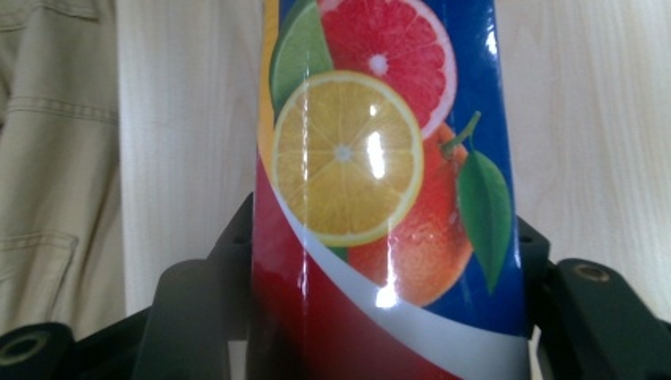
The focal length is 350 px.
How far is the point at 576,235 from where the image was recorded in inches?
7.87

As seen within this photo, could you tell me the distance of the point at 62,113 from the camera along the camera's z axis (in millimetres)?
241

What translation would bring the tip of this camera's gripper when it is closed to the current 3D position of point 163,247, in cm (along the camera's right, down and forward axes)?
(-10.5, 2.6, 8.0)

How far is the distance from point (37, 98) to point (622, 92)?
379mm

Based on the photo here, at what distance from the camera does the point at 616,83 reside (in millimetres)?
211

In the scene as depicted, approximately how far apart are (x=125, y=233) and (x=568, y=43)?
290mm

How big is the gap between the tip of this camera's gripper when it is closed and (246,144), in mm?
112

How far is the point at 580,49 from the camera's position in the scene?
0.214 metres

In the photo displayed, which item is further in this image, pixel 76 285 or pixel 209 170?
pixel 76 285

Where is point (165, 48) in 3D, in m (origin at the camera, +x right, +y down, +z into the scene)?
(-0.102, -0.085, 0.206)

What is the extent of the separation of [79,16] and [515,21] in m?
0.305

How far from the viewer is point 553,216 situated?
20.1cm

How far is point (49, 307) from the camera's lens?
0.232 meters

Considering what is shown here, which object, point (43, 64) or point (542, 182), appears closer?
point (542, 182)

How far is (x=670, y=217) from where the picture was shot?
0.665 ft

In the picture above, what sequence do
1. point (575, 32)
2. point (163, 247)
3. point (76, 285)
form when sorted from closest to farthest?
point (163, 247), point (575, 32), point (76, 285)

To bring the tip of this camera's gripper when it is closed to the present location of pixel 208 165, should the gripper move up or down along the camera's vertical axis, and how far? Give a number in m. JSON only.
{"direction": "up", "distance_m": 0.021}

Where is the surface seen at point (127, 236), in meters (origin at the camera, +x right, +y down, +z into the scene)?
(-0.117, 0.027, 0.192)

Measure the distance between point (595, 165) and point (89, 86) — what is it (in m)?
0.349

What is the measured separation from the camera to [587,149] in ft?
0.676

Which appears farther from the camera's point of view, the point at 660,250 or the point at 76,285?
the point at 76,285

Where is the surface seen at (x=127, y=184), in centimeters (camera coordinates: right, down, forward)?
(-11.9, -0.3, 19.6)

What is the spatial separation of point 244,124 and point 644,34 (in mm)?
256

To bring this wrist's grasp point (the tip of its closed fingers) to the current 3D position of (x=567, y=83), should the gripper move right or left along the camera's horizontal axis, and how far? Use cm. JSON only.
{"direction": "right", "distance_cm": 13.5}

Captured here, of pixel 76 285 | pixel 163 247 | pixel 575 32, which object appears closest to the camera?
pixel 163 247

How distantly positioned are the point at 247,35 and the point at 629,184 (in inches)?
9.70

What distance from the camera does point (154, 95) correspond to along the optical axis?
20.2 centimetres
